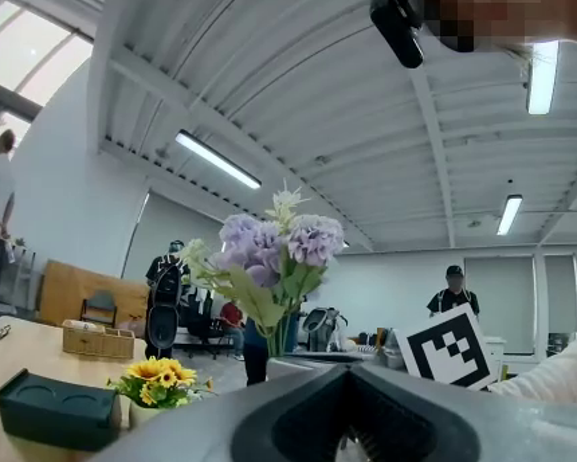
The camera is separated from the spot at pixel (491, 143) by 136 centimetres.
Between the spot at pixel (345, 285) and the spot at pixel (191, 347), the one closer to the camera is the spot at pixel (191, 347).
Along the camera's viewing axis, the spot at pixel (442, 280) is 330 centimetres out.
In camera coordinates, the spot at pixel (501, 188) has a depth of 174 centimetres.
Between the spot at pixel (509, 309) and the spot at pixel (423, 91), the one that comes first in depth is the spot at pixel (423, 91).
